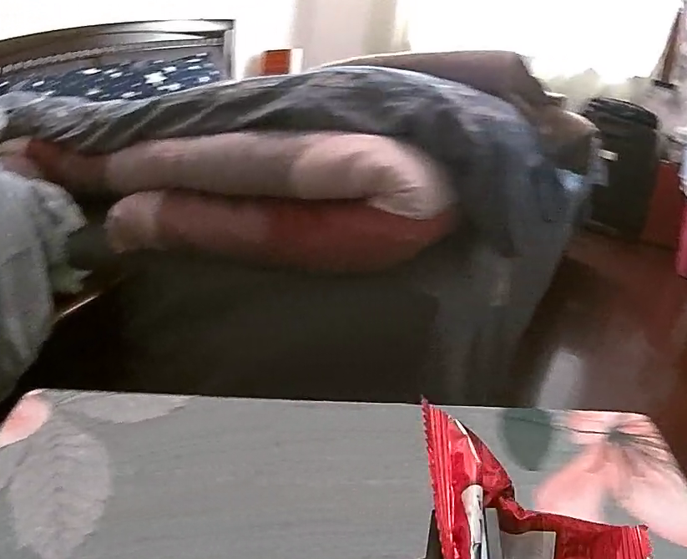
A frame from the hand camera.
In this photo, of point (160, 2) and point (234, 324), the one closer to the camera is point (234, 324).
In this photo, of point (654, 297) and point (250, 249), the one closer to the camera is point (250, 249).
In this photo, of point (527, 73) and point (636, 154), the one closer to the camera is point (527, 73).
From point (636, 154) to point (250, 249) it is 239.5 centimetres.
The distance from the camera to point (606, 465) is 31.9 centimetres.
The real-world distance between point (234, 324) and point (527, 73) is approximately 55.4 centimetres.
